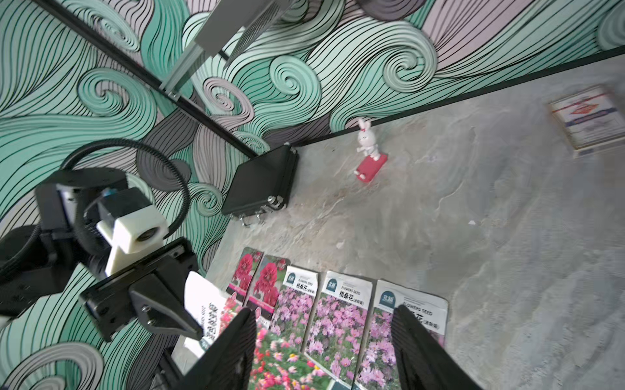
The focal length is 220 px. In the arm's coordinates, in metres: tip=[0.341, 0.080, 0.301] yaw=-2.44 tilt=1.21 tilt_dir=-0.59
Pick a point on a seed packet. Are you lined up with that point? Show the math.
Seed packet: at (337, 325)
Where the gripper would land, going straight down: (451, 356)
Error right in the image ≈ -0.173 m
Error up in the image ≈ 0.047 m
Image right, in the arm's axes = (cos(yaw), sin(yaw)) = (cos(-2.44), sin(-2.44)) = (-0.764, -0.645)
Image up, in the arm's axes = (-sin(yaw), cos(yaw)) = (0.645, -0.764)
Move = error right × image right + error up × image up = -0.173 × (-0.764, -0.645) + 0.047 × (0.645, -0.764) = (0.162, 0.076) m
Goal = tip + move = (0.341, 0.080) + (0.162, 0.076) = (0.503, 0.156) m
Distance to move = √(0.162² + 0.076²) = 0.179 m
Lined up (within 0.02 m)? 0.179 ≥ 0.02, so no
